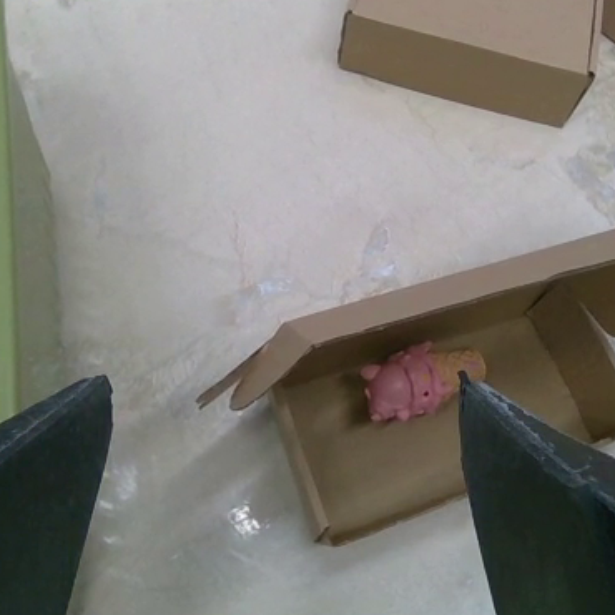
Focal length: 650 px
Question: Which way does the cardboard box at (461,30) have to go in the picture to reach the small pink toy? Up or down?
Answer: Down.

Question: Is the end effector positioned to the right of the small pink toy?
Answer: No.

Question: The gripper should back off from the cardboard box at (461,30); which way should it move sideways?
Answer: Left.

